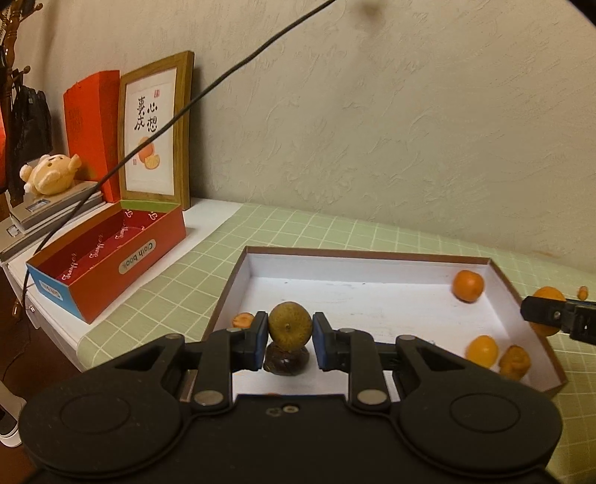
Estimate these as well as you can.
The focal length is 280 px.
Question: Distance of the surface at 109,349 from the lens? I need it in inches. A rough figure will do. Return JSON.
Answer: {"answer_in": 9}

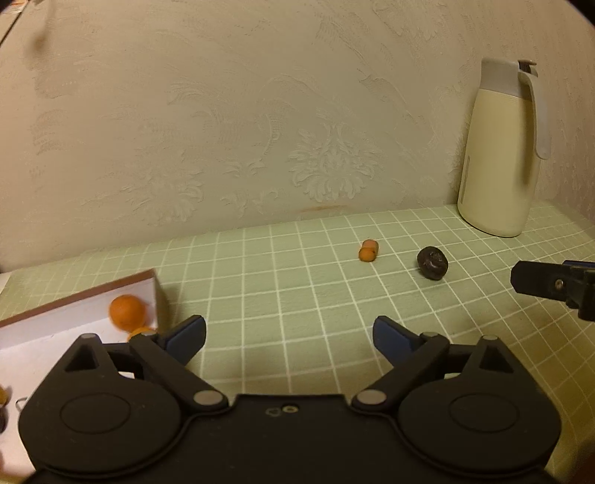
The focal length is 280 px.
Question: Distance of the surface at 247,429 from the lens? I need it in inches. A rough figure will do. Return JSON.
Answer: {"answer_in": 2}

